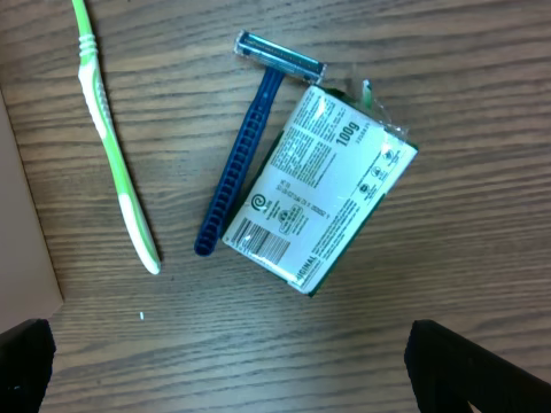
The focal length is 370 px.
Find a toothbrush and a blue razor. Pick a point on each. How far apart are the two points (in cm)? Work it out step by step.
Toothbrush: pixel (91, 78), depth ≈ 18.9 cm
Blue razor: pixel (285, 62), depth ≈ 17.2 cm
Gap in the image plane ≈ 9.6 cm
Depth gap = 18.9 - 17.2 = 1.7 cm
Distance = sqrt(gap in the image plane^2 + depth gap^2) = sqrt(9.6^2 + 1.7^2) = 9.7 cm
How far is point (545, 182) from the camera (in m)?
0.185
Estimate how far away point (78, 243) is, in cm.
22.2
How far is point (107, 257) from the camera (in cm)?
22.2
